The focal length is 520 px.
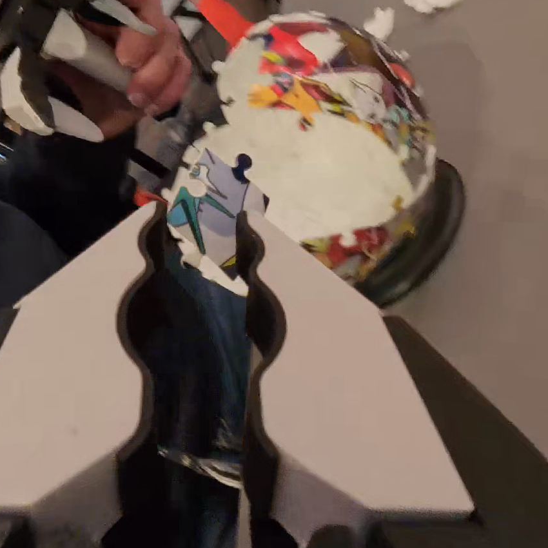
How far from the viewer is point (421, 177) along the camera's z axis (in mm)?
217

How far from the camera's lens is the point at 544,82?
0.250 meters

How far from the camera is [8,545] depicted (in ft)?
0.185

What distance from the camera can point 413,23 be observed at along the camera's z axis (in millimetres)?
369

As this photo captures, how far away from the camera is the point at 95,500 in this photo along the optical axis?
2.61 inches

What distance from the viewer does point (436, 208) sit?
0.834 ft

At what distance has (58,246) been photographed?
41.3 centimetres

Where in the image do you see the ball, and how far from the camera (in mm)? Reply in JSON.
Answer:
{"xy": [323, 138], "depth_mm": 188}

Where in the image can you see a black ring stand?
(434, 232)

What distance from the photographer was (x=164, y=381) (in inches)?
14.17
